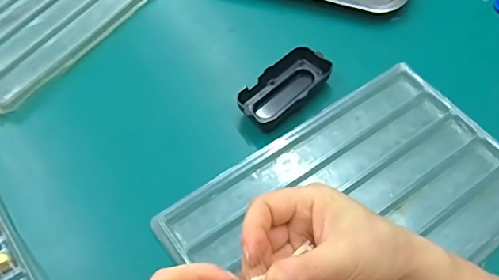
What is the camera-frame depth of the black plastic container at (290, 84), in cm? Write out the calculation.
Edge pixels: (249, 119), (322, 55)
True size across the view ≈ 10.7 cm
Size in pixels = √((322 − 249)² + (119 − 55)²) = 97 px
Focal length ≈ 480 px
Depth = focal length × true size / size in pixels = 480 × 10.7 / 97 = 52.9 cm
